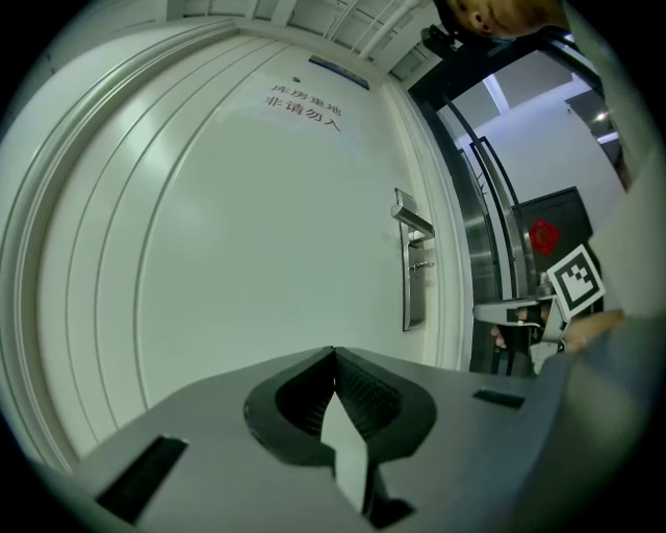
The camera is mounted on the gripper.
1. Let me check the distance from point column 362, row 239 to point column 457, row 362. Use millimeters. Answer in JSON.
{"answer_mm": 401}
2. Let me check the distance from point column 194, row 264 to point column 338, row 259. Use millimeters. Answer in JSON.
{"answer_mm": 205}
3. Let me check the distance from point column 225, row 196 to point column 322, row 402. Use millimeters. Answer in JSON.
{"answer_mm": 260}
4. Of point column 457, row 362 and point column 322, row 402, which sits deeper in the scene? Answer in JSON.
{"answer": "point column 457, row 362"}
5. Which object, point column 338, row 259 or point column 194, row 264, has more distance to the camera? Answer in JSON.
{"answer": "point column 338, row 259"}
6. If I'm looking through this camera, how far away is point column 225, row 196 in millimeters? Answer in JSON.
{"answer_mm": 185}
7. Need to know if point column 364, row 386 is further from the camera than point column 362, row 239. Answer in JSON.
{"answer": false}
